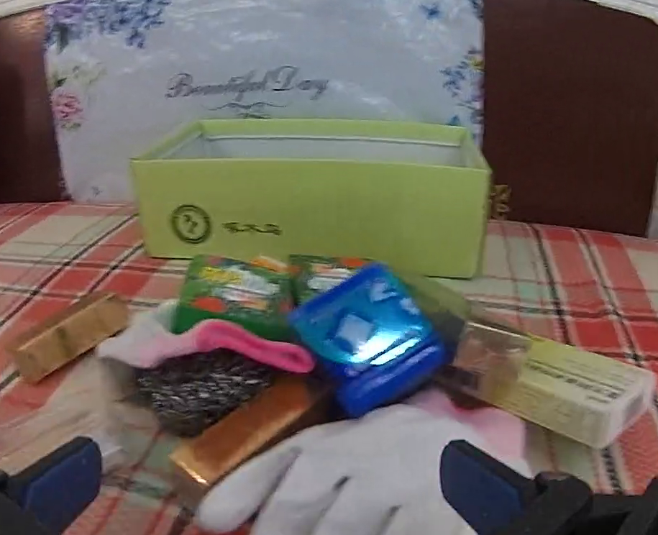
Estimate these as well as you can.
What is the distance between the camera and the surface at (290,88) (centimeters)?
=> 52.9
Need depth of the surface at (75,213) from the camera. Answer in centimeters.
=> 55.8
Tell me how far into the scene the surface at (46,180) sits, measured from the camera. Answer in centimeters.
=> 61.3
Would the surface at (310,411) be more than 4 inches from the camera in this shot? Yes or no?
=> yes
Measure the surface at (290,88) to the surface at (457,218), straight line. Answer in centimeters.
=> 24.2
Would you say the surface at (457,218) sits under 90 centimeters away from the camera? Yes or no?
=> yes
